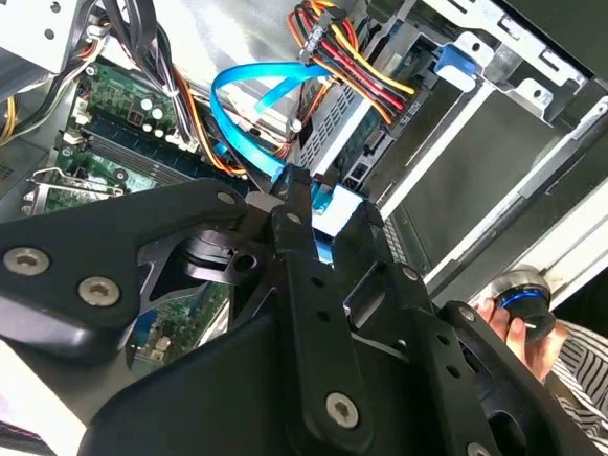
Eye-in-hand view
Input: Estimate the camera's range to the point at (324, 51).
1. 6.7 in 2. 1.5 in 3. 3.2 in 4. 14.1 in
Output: 1
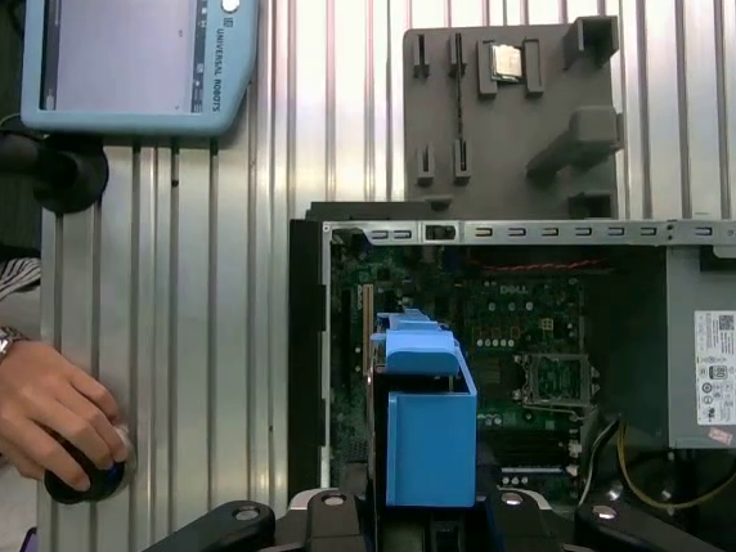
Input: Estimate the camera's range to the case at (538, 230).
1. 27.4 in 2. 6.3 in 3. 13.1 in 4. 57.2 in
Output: 3
